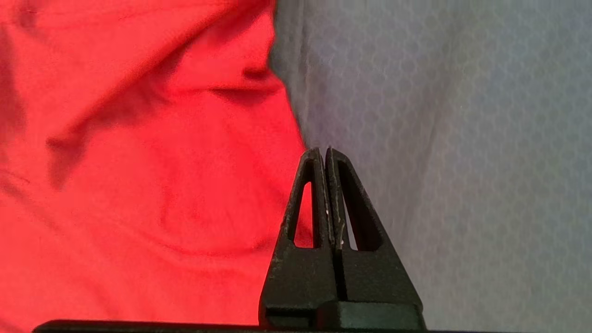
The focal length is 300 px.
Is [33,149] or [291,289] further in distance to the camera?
[33,149]

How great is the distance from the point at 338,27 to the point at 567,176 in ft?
0.45

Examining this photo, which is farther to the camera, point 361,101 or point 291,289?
point 361,101

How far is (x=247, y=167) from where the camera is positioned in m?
0.14

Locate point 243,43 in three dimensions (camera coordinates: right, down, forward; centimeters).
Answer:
(-2.5, -5.8, 13.8)

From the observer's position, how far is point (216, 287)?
157mm

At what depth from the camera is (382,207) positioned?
0.14 metres

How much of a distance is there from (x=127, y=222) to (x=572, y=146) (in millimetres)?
228

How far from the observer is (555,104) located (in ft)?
0.47

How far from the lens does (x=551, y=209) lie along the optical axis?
149 millimetres

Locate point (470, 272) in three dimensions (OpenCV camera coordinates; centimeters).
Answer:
(9.3, 5.6, 15.7)

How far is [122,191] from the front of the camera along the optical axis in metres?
0.15

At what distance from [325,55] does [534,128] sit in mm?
108

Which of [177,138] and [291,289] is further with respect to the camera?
[177,138]

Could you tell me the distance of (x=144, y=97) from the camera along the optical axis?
0.492 ft

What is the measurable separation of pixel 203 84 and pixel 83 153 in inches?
2.87

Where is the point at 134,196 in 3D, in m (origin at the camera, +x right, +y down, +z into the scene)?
(-0.083, 0.015, 0.153)

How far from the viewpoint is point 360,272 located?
7.5 cm

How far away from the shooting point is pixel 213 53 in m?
0.14

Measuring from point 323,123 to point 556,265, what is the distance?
0.14 metres

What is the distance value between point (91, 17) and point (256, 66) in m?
0.08
